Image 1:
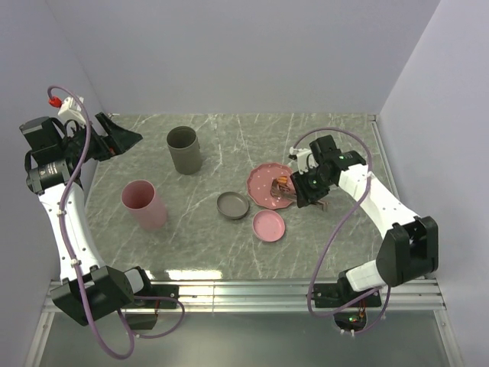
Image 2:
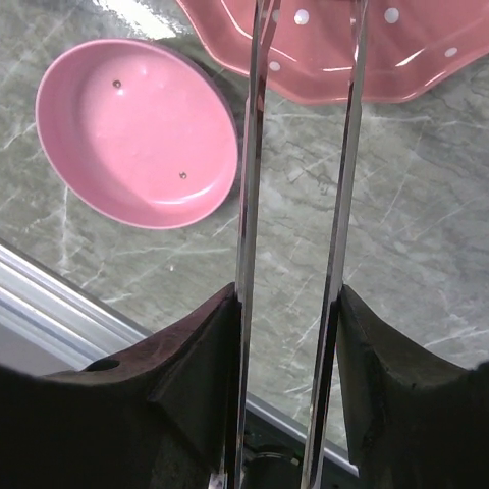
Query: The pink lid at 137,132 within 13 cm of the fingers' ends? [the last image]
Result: No
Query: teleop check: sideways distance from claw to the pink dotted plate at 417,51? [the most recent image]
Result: Right by 6.1 cm
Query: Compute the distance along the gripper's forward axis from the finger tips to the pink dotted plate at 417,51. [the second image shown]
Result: 11.6 cm
